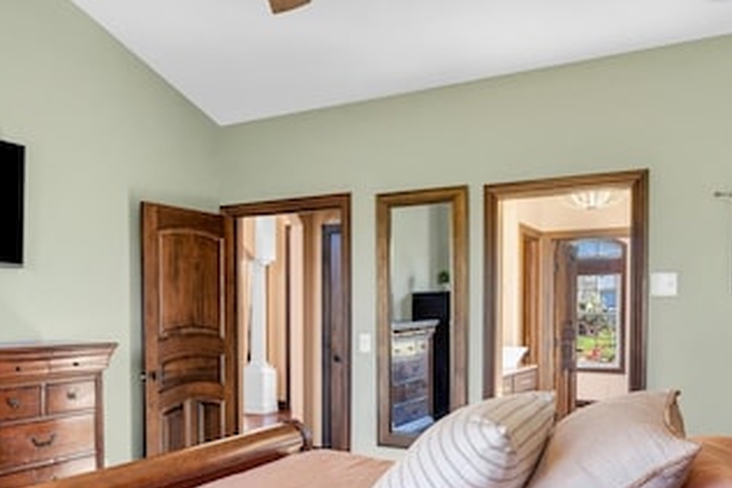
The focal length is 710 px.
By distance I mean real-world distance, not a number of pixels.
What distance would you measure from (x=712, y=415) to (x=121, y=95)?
3830mm

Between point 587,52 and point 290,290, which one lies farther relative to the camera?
point 290,290

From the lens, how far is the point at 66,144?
404cm

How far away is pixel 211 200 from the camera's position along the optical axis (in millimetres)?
5294

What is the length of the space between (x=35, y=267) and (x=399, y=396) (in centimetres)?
248

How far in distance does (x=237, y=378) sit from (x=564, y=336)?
3897 millimetres

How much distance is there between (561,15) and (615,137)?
29.6 inches

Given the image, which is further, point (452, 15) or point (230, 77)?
point (230, 77)

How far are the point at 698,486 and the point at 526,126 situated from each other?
3191 mm

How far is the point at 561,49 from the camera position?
13.8 feet

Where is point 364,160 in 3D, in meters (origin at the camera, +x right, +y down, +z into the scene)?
(-0.04, -0.54, 4.85)

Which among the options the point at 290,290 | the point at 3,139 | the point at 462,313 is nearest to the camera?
the point at 3,139

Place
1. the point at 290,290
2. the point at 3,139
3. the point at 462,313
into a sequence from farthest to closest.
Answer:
the point at 290,290, the point at 462,313, the point at 3,139

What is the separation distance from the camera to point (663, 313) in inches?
159

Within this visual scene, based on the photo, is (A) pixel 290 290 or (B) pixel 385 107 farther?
(A) pixel 290 290

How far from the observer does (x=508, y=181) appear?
444 centimetres

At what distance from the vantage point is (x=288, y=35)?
168 inches

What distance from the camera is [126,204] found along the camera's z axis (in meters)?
4.46

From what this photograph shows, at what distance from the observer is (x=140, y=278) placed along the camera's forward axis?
4.50 m

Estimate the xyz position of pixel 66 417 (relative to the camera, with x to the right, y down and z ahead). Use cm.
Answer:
(-147, 85, 325)

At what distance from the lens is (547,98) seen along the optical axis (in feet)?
14.4

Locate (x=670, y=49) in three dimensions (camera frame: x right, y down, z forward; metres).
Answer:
(1.55, -1.00, 4.13)

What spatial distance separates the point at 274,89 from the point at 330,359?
76.7 inches
